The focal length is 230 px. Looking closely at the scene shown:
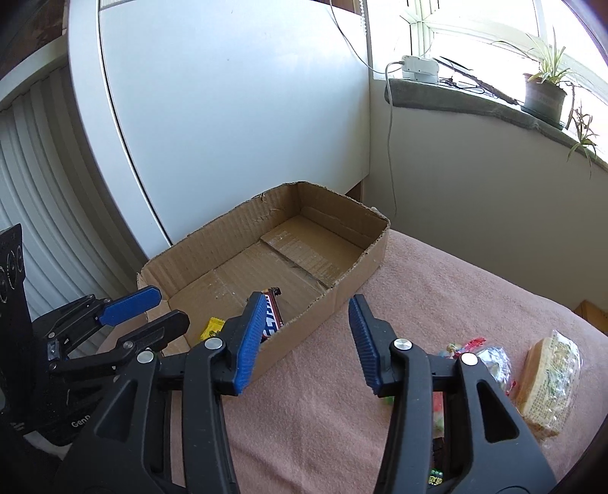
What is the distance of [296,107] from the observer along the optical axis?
1.264 feet

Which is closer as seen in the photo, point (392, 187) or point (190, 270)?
point (190, 270)

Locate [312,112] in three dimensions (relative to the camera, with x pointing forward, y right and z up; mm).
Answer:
(423, 14, 257)

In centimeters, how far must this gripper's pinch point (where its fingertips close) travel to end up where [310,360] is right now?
10.5

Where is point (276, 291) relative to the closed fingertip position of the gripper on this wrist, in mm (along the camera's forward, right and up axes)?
(120, -33, -19)

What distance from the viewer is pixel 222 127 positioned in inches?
11.46

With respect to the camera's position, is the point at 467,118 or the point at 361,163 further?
the point at 361,163

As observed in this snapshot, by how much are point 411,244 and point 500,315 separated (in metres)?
0.158

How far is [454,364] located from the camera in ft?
0.198

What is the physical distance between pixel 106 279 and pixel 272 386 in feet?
1.232

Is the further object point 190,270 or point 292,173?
point 292,173

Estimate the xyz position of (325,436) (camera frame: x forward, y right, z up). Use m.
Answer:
(0.143, 0.016, -0.162)

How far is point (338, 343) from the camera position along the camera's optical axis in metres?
0.211

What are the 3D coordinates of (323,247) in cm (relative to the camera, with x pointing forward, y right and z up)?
(31.1, 2.4, -0.9)

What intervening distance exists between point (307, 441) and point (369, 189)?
0.733 metres

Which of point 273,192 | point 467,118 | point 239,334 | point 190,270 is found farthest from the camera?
point 467,118

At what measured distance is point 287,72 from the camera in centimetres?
33.2

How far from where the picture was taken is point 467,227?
0.569 m

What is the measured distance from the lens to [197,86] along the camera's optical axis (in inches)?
9.15

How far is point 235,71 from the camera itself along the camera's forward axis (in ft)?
0.858

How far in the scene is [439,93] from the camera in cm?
43.6

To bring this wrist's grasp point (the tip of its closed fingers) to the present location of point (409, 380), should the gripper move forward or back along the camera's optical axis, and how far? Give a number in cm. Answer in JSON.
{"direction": "back", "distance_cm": 7.4}

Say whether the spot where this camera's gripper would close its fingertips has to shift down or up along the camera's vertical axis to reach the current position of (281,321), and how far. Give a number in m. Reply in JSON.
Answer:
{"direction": "down", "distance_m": 0.045}

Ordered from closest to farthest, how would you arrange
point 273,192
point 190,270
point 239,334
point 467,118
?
point 239,334 < point 190,270 < point 273,192 < point 467,118

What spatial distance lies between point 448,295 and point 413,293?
0.151ft

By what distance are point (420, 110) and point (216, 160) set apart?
0.524 meters

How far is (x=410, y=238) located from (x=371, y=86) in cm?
49.8
